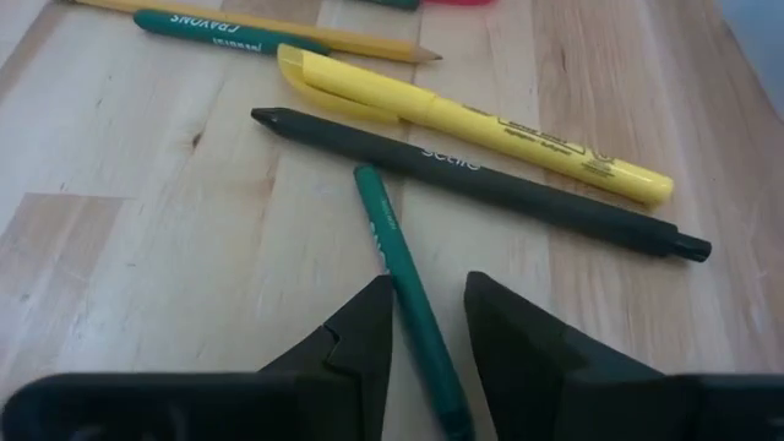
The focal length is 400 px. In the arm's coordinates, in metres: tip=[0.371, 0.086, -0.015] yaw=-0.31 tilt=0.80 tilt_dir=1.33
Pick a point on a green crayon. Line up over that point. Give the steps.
Green crayon: at (386, 233)
Spot straight below the gripper: (431, 290)
Gap right in the picture ≈ -0.012 m
Gap up in the picture ≈ 0.017 m
Picture right, in the arm's axes = (cos(yaw), sin(yaw)) = (cos(-0.31), sin(-0.31)) = (0.952, -0.305)
Picture up, in the arm's axes = (-sin(yaw), cos(yaw)) = (0.305, 0.952)
Move = gap right × picture right + gap up × picture up = -0.012 × (0.952, -0.305) + 0.017 × (0.305, 0.952) = (-0.006, 0.020) m
New position = tip + move = (0.371, 0.086) + (-0.006, 0.020) = (0.365, 0.106) m
Length of the move = √((-0.006)² + 0.020²) = 0.021 m
Already lined up (within 0.02 m)? 0.021 ≥ 0.02, so no
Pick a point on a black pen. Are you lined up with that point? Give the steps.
Black pen: at (491, 190)
Spot straight below the gripper: (431, 290)
Gap right in the picture ≈ 0.020 m
Gap up in the picture ≈ 0.030 m
Picture right, in the arm's axes = (cos(yaw), sin(yaw)) = (cos(-0.31), sin(-0.31)) = (0.952, -0.305)
Picture up, in the arm's axes = (-sin(yaw), cos(yaw)) = (0.305, 0.952)
Move = gap right × picture right + gap up × picture up = 0.020 × (0.952, -0.305) + 0.030 × (0.305, 0.952) = (0.028, 0.022) m
New position = tip + move = (0.371, 0.086) + (0.028, 0.022) = (0.399, 0.108) m
Length of the move = √(0.028² + 0.022²) = 0.036 m
Lined up (within 0.02 m)? 0.036 ≥ 0.02, so no
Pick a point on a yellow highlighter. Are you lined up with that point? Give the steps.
Yellow highlighter: at (491, 123)
Spot straight below the gripper: (431, 290)
Gap right in the picture ≈ 0.021 m
Gap up in the picture ≈ 0.052 m
Picture right, in the arm's axes = (cos(yaw), sin(yaw)) = (cos(-0.31), sin(-0.31)) = (0.952, -0.305)
Picture up, in the arm's axes = (-sin(yaw), cos(yaw)) = (0.305, 0.952)
Move = gap right × picture right + gap up × picture up = 0.021 × (0.952, -0.305) + 0.052 × (0.305, 0.952) = (0.036, 0.043) m
New position = tip + move = (0.371, 0.086) + (0.036, 0.043) = (0.407, 0.129) m
Length of the move = √(0.036² + 0.043²) = 0.056 m
Lined up (within 0.02 m)? 0.056 ≥ 0.02, so no
